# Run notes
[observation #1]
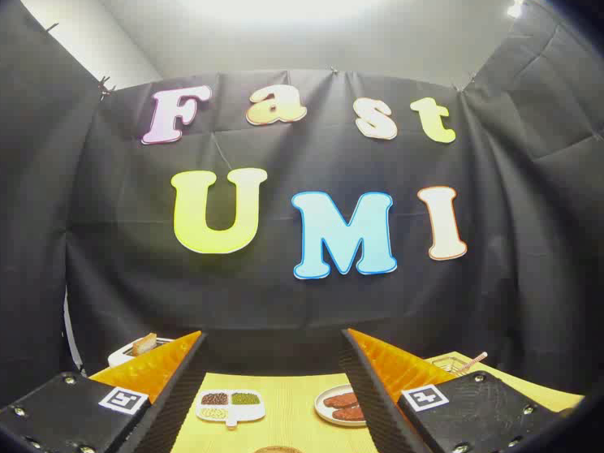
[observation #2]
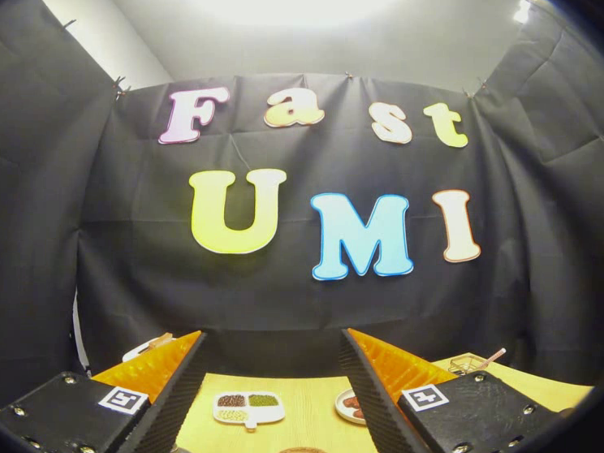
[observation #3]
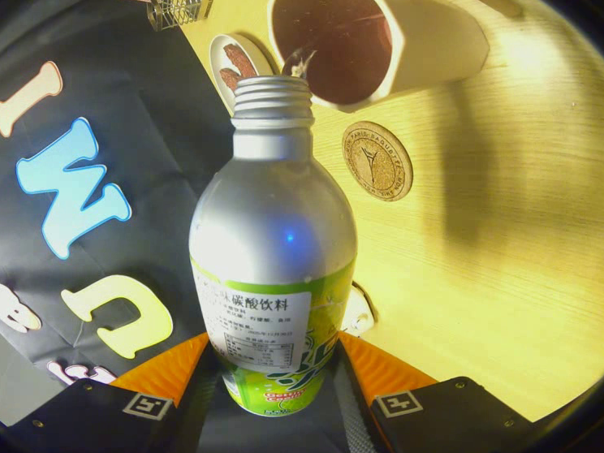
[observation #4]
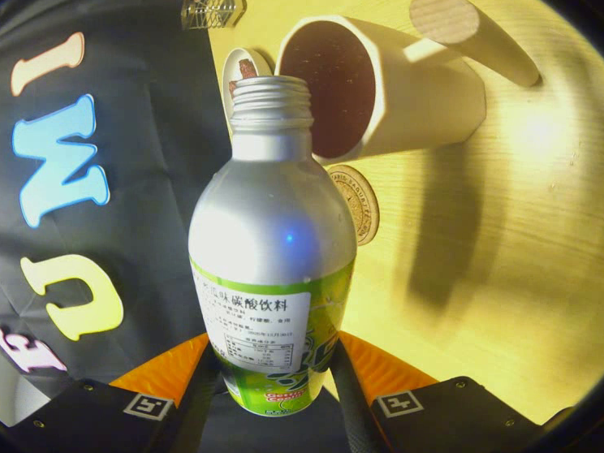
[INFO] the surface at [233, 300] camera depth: 0.080 m
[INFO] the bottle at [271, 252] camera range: 0.074 m
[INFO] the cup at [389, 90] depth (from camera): 0.065 m
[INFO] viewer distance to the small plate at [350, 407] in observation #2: 0.460 m
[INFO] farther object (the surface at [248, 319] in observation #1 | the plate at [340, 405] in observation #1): The surface at [248, 319] in observation #1
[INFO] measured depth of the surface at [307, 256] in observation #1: 0.809 m
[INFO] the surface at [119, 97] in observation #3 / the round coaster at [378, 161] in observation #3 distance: 0.714 m
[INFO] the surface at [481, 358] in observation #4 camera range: 0.147 m
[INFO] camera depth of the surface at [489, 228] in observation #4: 0.131 m
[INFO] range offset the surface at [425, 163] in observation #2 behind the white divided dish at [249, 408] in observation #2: 0.484 m
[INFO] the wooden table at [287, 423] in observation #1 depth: 0.416 m
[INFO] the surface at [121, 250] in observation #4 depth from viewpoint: 0.591 m
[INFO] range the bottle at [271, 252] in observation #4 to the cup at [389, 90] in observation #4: 0.065 m
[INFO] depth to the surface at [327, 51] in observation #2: 1.761 m
